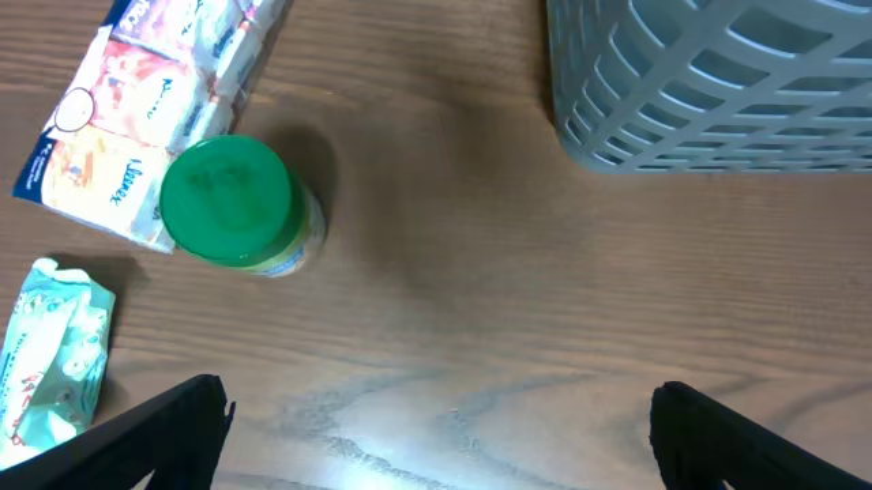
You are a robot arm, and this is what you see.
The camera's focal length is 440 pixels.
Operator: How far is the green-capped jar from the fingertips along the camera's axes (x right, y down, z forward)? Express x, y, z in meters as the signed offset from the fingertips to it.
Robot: (-0.100, -0.052, 0.127)
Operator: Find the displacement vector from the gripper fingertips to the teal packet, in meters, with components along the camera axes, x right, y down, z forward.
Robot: (-0.214, 0.022, 0.150)
